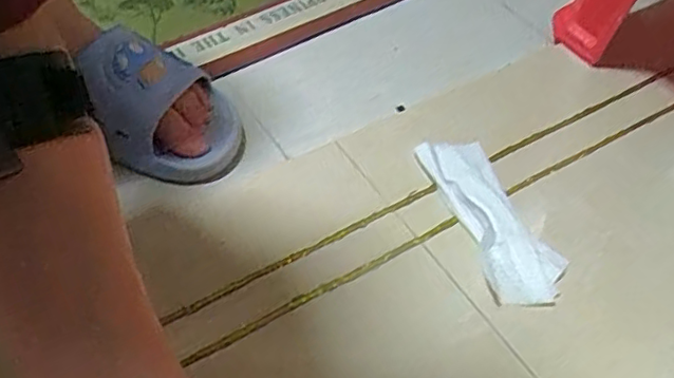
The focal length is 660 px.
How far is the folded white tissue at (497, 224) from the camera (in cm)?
48.5
